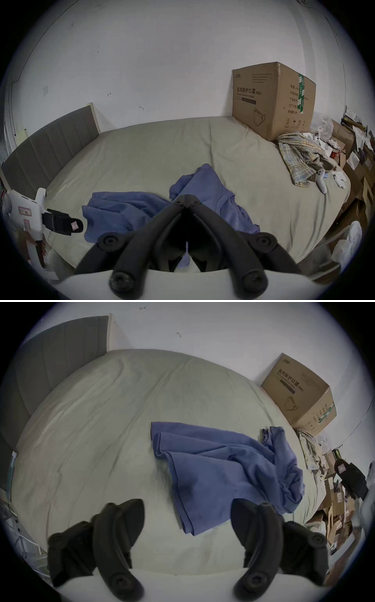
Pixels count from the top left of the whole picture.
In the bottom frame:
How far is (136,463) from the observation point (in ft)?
0.535

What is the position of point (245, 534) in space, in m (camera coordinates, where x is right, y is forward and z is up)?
(0.046, 0.065, -0.065)

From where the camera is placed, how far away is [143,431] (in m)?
0.196

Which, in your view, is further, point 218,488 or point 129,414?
point 129,414

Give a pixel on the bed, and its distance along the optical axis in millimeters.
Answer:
(101, 433), 167 millimeters

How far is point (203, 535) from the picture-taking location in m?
0.136

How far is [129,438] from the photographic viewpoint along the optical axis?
7.11 inches

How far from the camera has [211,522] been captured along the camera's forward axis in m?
0.135

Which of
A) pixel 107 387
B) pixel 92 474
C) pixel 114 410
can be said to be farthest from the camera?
pixel 107 387

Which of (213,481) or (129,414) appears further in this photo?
(129,414)

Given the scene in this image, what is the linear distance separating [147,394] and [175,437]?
0.551 ft

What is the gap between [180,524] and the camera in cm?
13.7

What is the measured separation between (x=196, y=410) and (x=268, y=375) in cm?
116.9

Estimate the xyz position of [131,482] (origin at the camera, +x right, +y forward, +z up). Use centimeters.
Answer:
(-8.3, 14.7, -4.4)

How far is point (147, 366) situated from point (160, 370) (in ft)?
0.238

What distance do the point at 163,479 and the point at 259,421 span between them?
15.92 inches

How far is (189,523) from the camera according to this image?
0.128 metres

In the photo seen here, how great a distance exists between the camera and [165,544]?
4.60 inches
